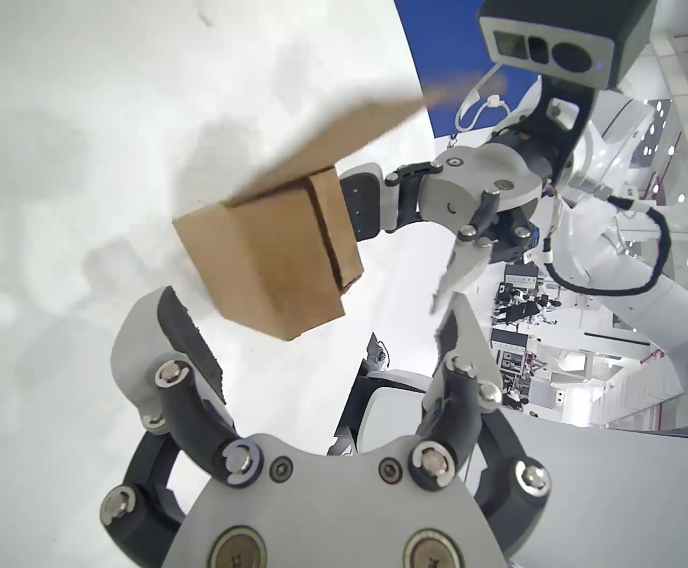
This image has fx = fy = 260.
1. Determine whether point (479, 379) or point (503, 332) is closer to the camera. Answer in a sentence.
Between point (479, 379) and point (503, 332), the one closer to the camera is point (479, 379).
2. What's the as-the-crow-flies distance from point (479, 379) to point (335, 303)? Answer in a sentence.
Taking depth into account, point (479, 379) and point (335, 303) are 83 millimetres apart.
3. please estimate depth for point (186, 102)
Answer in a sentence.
Along the camera's viewing axis, point (186, 102) is 161 millimetres out.
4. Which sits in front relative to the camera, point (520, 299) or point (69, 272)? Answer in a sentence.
Of point (520, 299) and point (69, 272), the shallower in depth is point (69, 272).
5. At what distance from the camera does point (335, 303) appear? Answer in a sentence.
From where the picture was taken, point (335, 303) is about 148 millimetres away.
